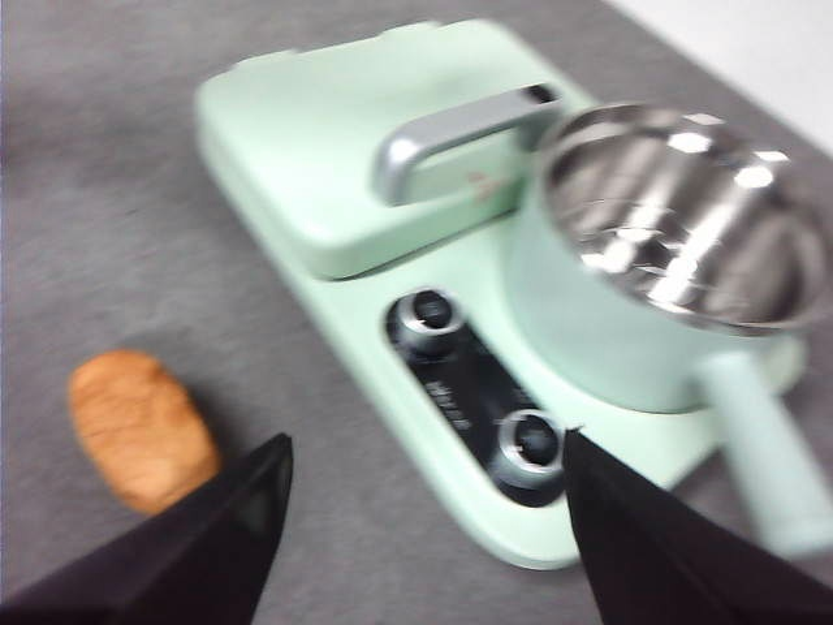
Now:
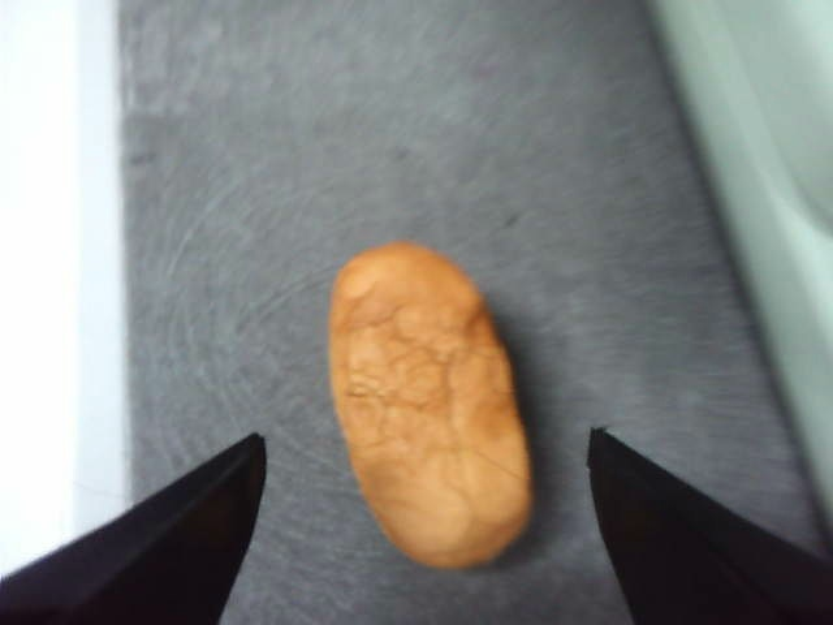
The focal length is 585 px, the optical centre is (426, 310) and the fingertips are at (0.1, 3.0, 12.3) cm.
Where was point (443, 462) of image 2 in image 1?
[153, 447]
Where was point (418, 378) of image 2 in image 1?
[129, 413]
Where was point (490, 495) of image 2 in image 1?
[185, 453]
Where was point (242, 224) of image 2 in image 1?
out of view
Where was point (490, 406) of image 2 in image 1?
[173, 412]
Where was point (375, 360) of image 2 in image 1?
[102, 413]
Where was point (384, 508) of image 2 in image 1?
[126, 485]
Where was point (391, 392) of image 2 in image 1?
[114, 425]
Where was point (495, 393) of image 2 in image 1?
[175, 405]
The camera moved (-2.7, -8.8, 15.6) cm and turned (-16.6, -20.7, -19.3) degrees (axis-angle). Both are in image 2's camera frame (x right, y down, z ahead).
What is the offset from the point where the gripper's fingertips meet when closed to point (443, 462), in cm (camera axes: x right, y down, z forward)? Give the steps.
In image 1: (153, 447)
Lens distortion: small
With the camera's turn undone = (153, 447) rotated by (16.6, 20.7, 19.3) degrees = (381, 217)
Parallax in y = 217 - 462 = -245 px
Pixels from centre = 217 - 310 = -93 px
Depth = (focal length * move down - pixels from centre * move ahead) / parallax = (585 * (-8.8) - (-93) * 15.6) / (-245) = (-5148 - (-1450.8)) / (-245) = -3697.2 / (-245) = 15.1 cm
Right of the camera = (x - centre x) * depth / focal length = (443 - 426) * 15.1 / 585 = 0.4 cm
Down from the camera = (y - centre y) * depth / focal length = (462 - 310) * 15.1 / 585 = 3.9 cm
From the fingertips = (right, down, depth) - fingertips = (0.4, 3.9, 15.1) - (0.1, 3.0, 12.3) = (0.3, 0.9, 2.8) cm
Between the fingers? no
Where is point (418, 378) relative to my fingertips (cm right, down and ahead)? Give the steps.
In image 1: (129, 413)
Lens distortion: small
With the camera's turn undone = (129, 413) rotated by (16.6, 20.7, 19.3) degrees = (370, 181)
Parallax in y = 181 - 378 = -197 px
Pixels from centre = 181 - 310 = -129 px
Depth = (focal length * move down - pixels from centre * move ahead) / parallax = (585 * (-8.8) - (-129) * 15.6) / (-197) = (-5148 - (-2012.4)) / (-197) = -3135.6 / (-197) = 15.9 cm
Right of the camera = (x - centre x) * depth / focal length = (418 - 426) * 15.9 / 585 = -0.2 cm
Down from the camera = (y - centre y) * depth / focal length = (378 - 310) * 15.9 / 585 = 1.8 cm
From the fingertips = (right, down, depth) - fingertips = (-0.2, 1.8, 15.9) - (0.1, 3.0, 12.3) = (-0.3, -1.2, 3.6) cm
Between the fingers? no
